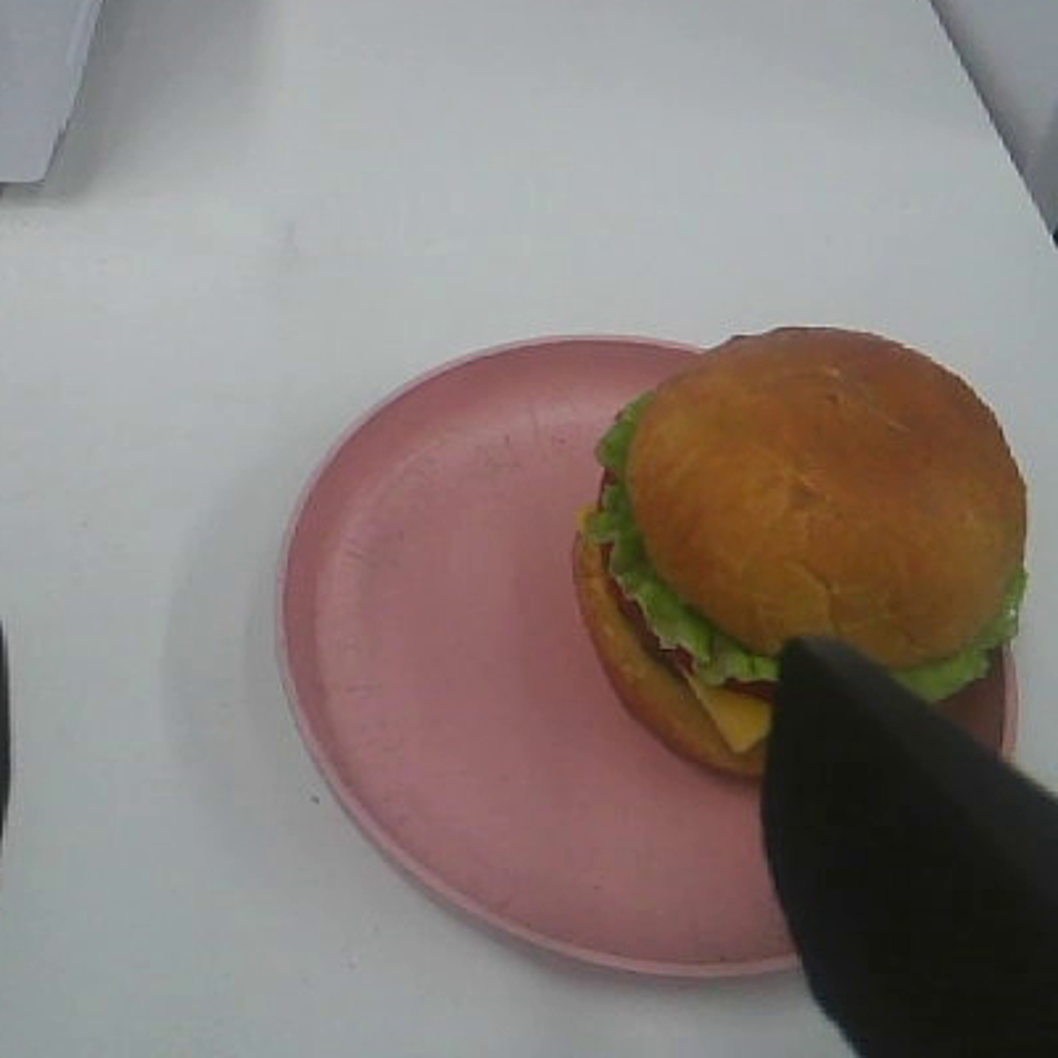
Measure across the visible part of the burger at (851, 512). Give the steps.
Actual span: about 12.2 cm
Endpoints: (584, 621), (1010, 449)
Span in pixels = sqrt((1010 - 584)^2 + (621 - 449)^2) = 459 px
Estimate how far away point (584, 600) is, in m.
0.38
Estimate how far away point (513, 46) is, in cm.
60.6
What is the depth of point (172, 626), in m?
0.40
